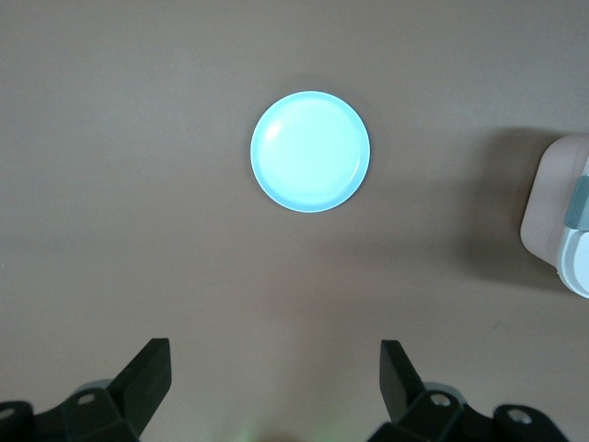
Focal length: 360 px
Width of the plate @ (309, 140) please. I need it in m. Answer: 0.183 m
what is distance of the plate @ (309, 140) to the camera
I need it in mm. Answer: 559 mm
